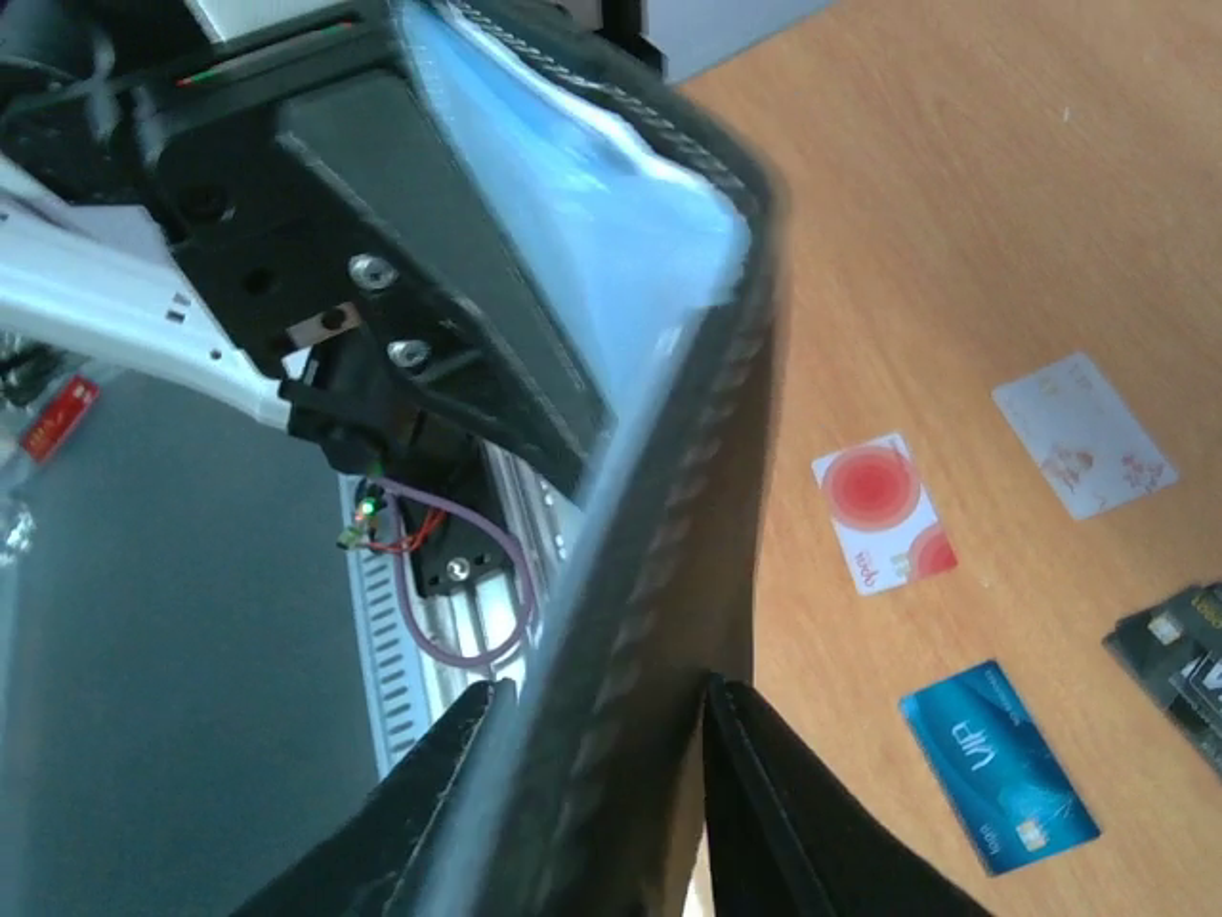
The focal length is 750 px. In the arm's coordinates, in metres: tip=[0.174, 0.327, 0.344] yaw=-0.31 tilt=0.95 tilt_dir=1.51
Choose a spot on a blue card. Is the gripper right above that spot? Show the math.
Blue card: pixel (1020, 810)
Spot straight below the gripper: (826, 796)
Error right in the picture ≈ 0.088 m
Error up in the picture ≈ -0.008 m
Picture right, in the arm's axes = (cos(yaw), sin(yaw)) = (cos(-0.31), sin(-0.31)) = (0.952, -0.305)
Picture up, in the arm's axes = (-sin(yaw), cos(yaw)) = (0.305, 0.952)
Move = error right * picture right + error up * picture up = 0.088 * (0.952, -0.305) + (-0.008) * (0.305, 0.952) = (0.081, -0.034) m
Goal = tip + move = (0.174, 0.327) + (0.081, -0.034) = (0.255, 0.293) m
Length of the move = sqrt(0.081^2 + (-0.034)^2) = 0.088 m
Lined up (within 0.02 m)? 0.088 >= 0.02, so no
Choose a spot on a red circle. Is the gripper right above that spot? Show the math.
Red circle: pixel (871, 486)
Spot straight below the gripper: (826, 796)
Error right in the picture ≈ 0.045 m
Error up in the picture ≈ 0.162 m
Picture right, in the arm's axes = (cos(yaw), sin(yaw)) = (cos(-0.31), sin(-0.31)) = (0.952, -0.305)
Picture up, in the arm's axes = (-sin(yaw), cos(yaw)) = (0.305, 0.952)
Move = error right * picture right + error up * picture up = 0.045 * (0.952, -0.305) + 0.162 * (0.305, 0.952) = (0.092, 0.140) m
Goal = tip + move = (0.174, 0.327) + (0.092, 0.140) = (0.266, 0.467) m
Length of the move = sqrt(0.092^2 + 0.140^2) = 0.168 m
Lined up (within 0.02 m)? 0.168 >= 0.02, so no
